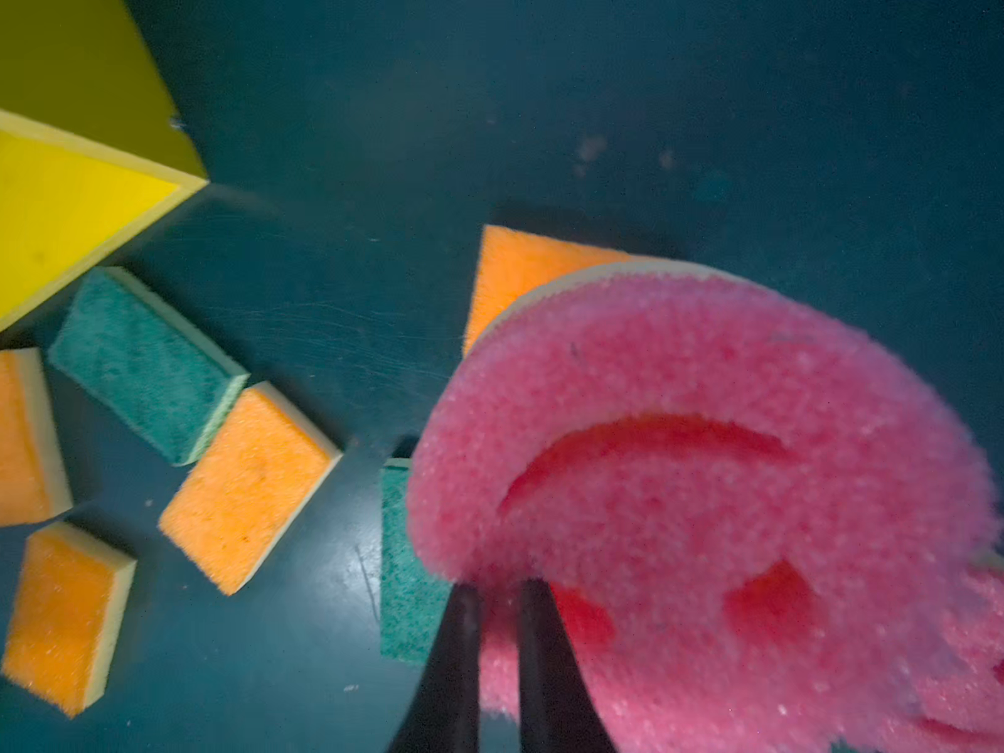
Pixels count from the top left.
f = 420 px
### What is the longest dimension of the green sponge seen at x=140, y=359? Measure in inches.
4.8

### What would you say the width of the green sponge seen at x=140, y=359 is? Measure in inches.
2.9

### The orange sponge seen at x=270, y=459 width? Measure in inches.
2.7

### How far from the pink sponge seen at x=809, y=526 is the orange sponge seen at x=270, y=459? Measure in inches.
10.7

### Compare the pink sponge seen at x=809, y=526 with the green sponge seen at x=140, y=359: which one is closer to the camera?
pink sponge

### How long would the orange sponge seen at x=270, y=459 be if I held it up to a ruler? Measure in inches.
4.7

